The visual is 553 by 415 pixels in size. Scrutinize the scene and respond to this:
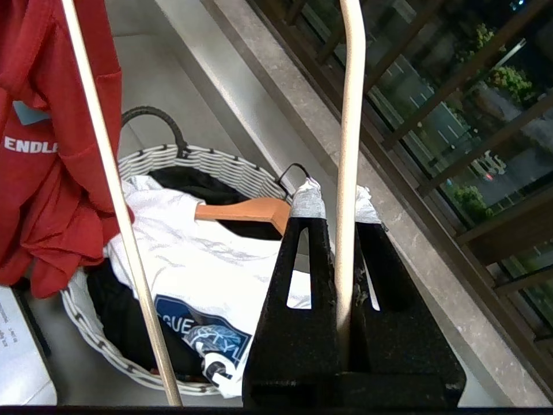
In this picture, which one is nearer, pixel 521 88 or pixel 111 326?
pixel 111 326

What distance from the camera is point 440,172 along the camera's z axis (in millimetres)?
739

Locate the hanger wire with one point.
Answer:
(350, 116)

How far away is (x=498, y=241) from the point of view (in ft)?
2.31

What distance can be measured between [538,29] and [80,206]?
0.69 metres

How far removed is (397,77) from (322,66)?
0.597 feet

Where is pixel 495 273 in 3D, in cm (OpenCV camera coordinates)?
(46.0, 13.9, 75.1)

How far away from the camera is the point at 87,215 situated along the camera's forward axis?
1.435 feet

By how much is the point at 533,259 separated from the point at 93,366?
79.8 cm

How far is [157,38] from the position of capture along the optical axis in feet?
3.80

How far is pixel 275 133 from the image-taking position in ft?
3.07

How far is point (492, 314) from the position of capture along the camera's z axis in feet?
2.40

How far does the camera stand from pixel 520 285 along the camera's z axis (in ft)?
2.21

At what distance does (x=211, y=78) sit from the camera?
1051 millimetres

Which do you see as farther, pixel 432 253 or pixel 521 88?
pixel 432 253

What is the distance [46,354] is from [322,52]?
0.76m

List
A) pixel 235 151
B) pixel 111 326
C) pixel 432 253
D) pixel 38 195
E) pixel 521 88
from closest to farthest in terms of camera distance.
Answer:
1. pixel 38 195
2. pixel 111 326
3. pixel 521 88
4. pixel 432 253
5. pixel 235 151

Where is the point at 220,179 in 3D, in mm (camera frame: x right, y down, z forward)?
(-96, -48, 654)
